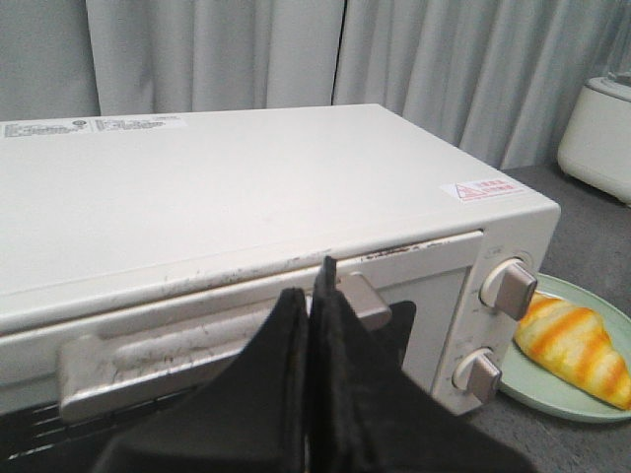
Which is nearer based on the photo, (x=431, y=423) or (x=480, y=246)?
(x=431, y=423)

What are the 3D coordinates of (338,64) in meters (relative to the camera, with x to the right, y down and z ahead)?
(0.028, -0.191, 0.615)

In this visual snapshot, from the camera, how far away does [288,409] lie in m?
0.069

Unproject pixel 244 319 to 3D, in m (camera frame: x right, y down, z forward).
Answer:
(-0.030, 0.043, 0.200)

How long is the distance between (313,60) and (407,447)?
544mm

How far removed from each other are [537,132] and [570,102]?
3.23 inches

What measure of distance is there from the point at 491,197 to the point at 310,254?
0.134 m

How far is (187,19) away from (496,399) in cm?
46.6

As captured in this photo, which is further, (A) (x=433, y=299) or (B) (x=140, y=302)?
(A) (x=433, y=299)

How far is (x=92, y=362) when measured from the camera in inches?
6.85

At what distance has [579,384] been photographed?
0.431m

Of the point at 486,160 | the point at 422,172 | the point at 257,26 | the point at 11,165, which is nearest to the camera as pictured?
the point at 11,165

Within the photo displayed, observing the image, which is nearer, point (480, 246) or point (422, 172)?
point (480, 246)

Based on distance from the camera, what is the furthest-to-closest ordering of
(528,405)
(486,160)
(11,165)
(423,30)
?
(486,160) > (423,30) > (528,405) > (11,165)

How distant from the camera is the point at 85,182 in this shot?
26.1 centimetres

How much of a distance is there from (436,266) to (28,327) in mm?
197

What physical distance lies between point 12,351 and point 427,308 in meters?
0.214

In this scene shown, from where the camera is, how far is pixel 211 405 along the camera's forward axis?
0.066 m

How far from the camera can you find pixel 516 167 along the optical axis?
2.983 ft

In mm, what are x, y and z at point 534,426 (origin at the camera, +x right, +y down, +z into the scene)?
(179, 173, 399)

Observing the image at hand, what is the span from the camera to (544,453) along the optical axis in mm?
376

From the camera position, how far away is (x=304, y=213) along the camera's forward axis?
255 mm

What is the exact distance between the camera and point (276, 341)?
0.301ft
